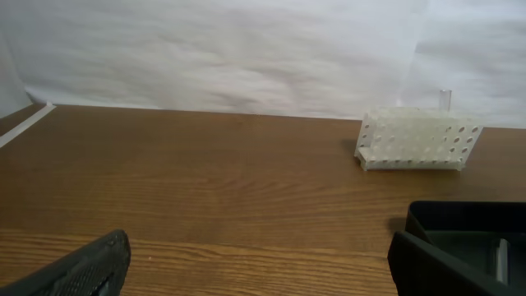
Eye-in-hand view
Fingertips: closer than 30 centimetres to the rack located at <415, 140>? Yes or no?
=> no
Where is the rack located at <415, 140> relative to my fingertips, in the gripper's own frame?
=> right 23.9 centimetres, down 10.8 centimetres and forward 34.1 centimetres
